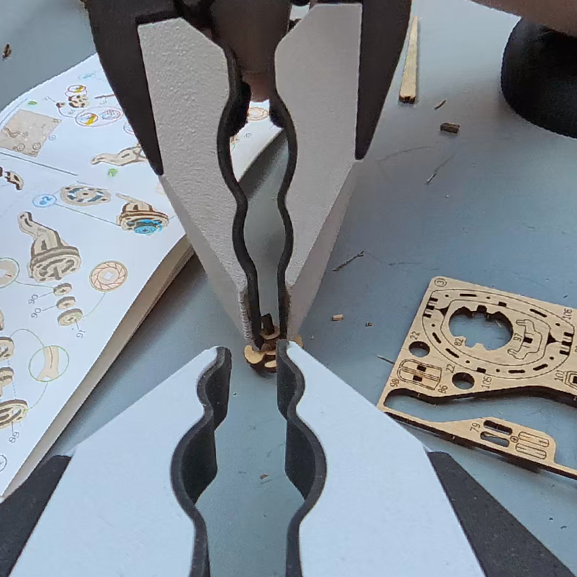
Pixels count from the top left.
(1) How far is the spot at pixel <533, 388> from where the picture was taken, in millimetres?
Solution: 195 mm
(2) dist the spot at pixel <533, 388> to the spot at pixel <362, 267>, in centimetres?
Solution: 8.5 cm
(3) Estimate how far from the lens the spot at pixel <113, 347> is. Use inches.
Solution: 8.0 in
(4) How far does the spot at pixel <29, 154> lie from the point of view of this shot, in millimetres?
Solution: 290 mm
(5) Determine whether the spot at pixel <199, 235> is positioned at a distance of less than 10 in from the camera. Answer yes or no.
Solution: yes
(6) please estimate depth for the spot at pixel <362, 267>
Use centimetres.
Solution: 24.2 cm
